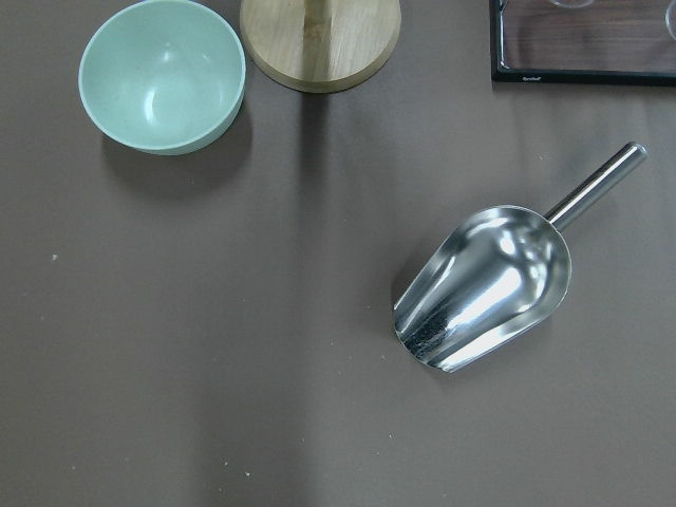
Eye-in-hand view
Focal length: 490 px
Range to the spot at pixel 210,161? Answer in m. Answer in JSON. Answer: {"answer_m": 0.441}
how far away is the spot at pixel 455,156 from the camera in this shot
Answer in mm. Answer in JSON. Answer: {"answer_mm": 442}
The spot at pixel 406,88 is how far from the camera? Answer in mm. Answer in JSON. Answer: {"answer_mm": 454}
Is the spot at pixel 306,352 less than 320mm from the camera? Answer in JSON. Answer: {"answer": false}
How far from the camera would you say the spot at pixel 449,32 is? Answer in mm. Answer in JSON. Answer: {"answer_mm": 465}
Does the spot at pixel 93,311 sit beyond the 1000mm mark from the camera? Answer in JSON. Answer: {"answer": false}
